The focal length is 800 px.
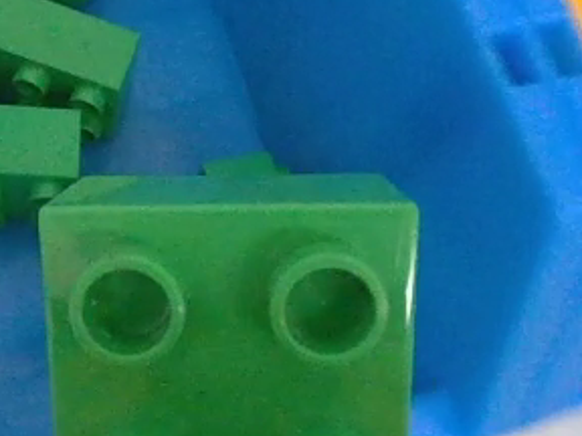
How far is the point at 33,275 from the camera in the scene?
0.709 ft

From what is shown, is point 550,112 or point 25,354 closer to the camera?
point 550,112

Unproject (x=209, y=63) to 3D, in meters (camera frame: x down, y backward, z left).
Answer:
(-0.048, -0.253, 0.026)

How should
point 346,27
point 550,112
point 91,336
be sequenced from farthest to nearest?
point 346,27 → point 550,112 → point 91,336

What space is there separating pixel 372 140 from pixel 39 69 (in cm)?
9.0

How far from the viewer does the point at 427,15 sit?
0.16 metres

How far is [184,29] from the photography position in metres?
0.26

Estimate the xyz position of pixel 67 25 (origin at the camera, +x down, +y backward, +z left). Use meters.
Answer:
(-0.051, -0.211, 0.060)

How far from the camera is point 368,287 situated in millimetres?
66

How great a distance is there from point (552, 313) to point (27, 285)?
13.7cm

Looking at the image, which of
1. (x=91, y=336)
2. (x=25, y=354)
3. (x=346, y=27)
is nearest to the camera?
(x=91, y=336)

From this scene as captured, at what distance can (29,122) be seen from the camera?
0.647ft

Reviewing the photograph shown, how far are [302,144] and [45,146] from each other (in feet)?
0.23

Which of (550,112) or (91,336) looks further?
(550,112)

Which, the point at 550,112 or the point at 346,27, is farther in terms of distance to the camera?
the point at 346,27

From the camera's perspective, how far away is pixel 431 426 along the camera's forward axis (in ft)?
0.58

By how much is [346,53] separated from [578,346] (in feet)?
0.27

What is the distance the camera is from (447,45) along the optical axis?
0.510 ft

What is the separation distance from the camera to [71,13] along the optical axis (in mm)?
212

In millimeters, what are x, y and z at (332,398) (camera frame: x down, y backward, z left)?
(16, -69, -4)

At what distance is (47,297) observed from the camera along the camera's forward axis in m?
0.07

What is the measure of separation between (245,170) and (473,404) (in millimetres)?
85
